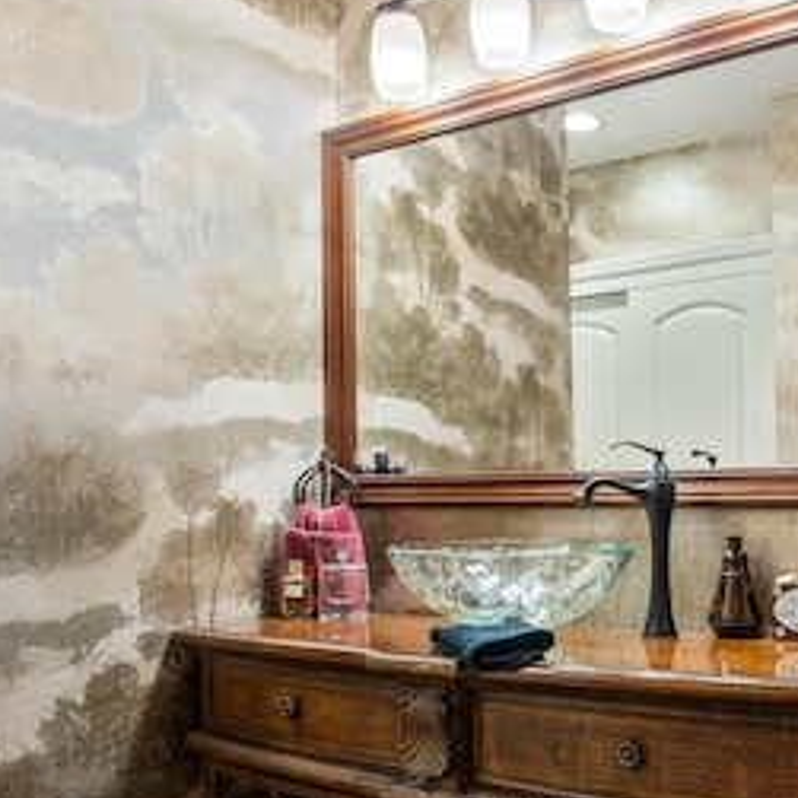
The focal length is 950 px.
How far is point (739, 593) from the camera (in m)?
1.661
